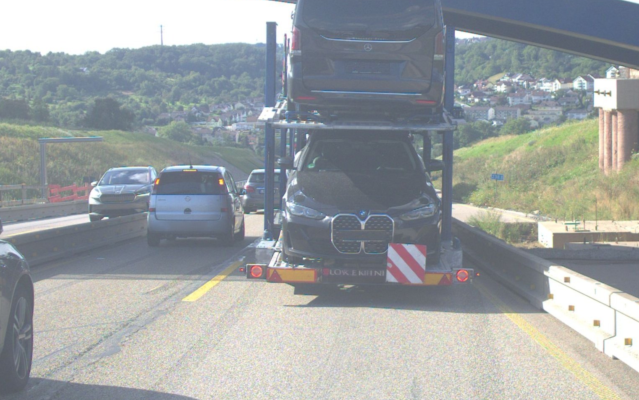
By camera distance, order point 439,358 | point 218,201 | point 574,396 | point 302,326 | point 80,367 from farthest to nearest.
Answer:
point 218,201
point 302,326
point 439,358
point 80,367
point 574,396

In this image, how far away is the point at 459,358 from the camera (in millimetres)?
11710

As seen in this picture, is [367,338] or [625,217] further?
[625,217]

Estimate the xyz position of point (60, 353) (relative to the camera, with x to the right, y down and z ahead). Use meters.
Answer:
(-2.12, 1.24, 11.80)

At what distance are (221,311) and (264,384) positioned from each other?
17.0 ft

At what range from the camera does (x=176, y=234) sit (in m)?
27.4

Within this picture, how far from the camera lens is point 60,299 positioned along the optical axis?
54.3 feet

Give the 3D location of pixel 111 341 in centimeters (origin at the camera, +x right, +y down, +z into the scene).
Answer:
(-181, 122, 1256)

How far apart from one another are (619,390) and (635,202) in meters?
32.9

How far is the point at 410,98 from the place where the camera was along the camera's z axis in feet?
52.9

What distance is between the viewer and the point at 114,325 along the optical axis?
44.9 feet

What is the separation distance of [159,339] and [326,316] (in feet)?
8.33

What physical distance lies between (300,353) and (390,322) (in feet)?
8.76

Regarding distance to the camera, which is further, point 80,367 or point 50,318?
point 50,318

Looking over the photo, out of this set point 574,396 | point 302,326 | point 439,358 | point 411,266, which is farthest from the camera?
point 411,266

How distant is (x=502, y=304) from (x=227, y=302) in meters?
3.13

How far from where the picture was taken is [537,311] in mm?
15598

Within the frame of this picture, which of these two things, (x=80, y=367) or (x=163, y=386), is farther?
(x=80, y=367)

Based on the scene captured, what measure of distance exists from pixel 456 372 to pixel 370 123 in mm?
6257

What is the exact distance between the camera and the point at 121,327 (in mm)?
13704

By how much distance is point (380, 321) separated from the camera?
47.3 ft

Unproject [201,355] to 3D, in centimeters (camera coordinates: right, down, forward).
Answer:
(-97, 126, 1183)

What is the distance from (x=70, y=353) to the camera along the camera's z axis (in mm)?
11952
